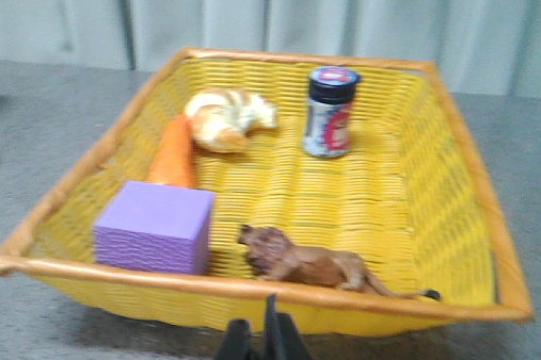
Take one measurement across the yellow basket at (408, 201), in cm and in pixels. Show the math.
Actual size ≈ 29.5 cm
Opposite edges: (60, 181), (497, 202)
Apparent size = √((497 - 60)² + (202 - 181)²) = 438 px
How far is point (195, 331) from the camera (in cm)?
33.7
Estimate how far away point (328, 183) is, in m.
0.490
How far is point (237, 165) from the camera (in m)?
0.514
